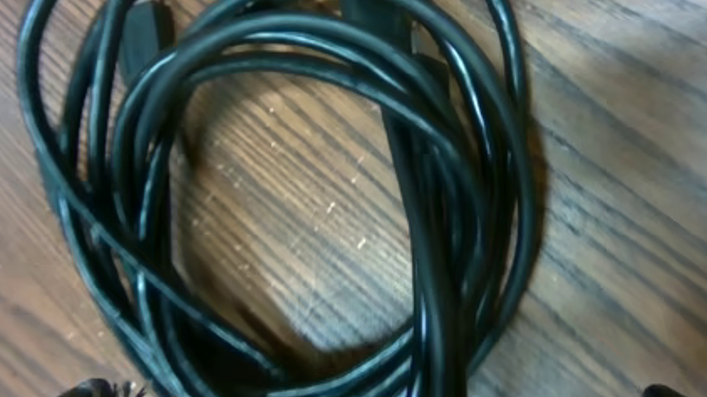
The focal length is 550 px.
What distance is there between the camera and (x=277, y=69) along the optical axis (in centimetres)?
13.1

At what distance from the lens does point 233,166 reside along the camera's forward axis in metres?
0.16

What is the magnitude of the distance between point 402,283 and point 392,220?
0.02 m

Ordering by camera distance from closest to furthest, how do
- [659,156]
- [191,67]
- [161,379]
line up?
[659,156] < [191,67] < [161,379]

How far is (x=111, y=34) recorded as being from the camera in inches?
5.42

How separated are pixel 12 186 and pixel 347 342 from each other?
0.14m

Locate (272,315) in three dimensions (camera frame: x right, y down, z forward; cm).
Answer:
(-2.3, 3.4, 15.8)

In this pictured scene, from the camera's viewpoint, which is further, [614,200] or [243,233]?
[243,233]

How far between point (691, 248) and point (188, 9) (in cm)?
14.7

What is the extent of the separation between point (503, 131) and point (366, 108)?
0.04 metres

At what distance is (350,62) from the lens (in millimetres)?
121

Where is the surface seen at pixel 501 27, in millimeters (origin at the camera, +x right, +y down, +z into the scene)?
(33, -38, 121)

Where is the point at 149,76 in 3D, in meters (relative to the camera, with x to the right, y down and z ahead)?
(-0.048, -0.029, 0.134)

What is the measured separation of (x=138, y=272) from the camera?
0.14 meters

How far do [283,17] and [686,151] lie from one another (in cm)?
9.0

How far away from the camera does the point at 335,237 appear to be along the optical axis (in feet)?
0.48

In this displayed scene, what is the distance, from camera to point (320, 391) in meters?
0.14

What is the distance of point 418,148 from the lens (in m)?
0.12

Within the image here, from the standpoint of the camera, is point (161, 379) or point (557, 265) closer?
point (557, 265)

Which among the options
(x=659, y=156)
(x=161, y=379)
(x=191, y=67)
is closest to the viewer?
(x=659, y=156)

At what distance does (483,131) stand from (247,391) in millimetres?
92

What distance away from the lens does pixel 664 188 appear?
4.34 inches

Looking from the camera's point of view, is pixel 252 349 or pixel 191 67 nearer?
pixel 191 67
